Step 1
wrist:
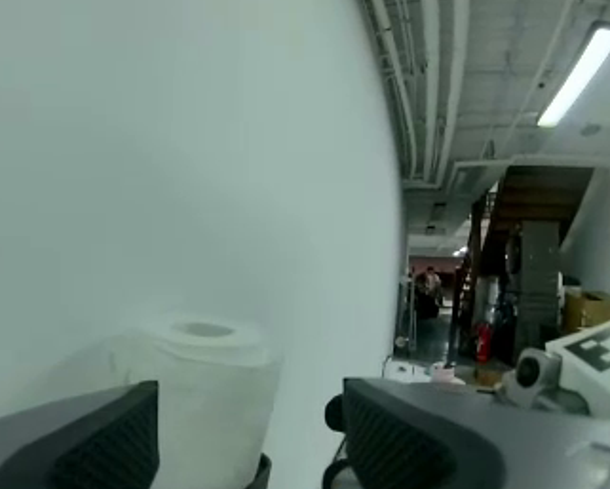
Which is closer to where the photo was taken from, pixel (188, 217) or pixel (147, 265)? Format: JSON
{"estimate": "pixel (147, 265)"}

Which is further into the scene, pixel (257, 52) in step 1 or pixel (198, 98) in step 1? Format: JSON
{"estimate": "pixel (257, 52) in step 1"}

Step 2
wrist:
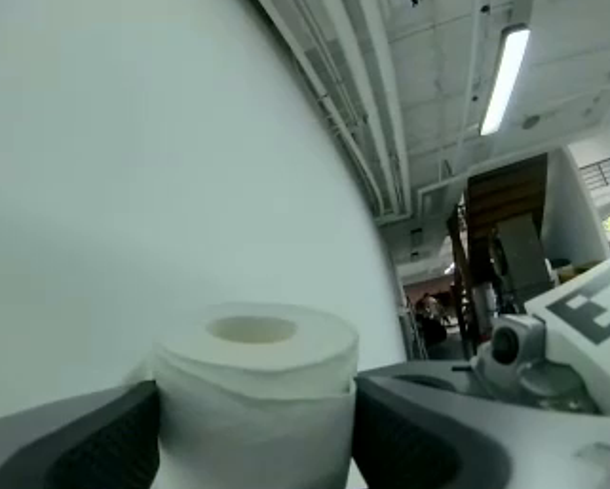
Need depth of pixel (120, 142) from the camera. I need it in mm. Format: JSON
{"estimate_mm": 268}

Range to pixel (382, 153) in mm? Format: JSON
{"estimate_mm": 2343}

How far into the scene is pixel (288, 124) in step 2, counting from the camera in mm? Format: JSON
{"estimate_mm": 1023}

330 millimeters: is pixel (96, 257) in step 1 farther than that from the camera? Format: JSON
{"estimate": false}

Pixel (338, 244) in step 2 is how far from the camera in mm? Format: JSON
{"estimate_mm": 1281}

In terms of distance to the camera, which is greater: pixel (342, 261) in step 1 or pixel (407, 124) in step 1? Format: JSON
{"estimate": "pixel (407, 124) in step 1"}

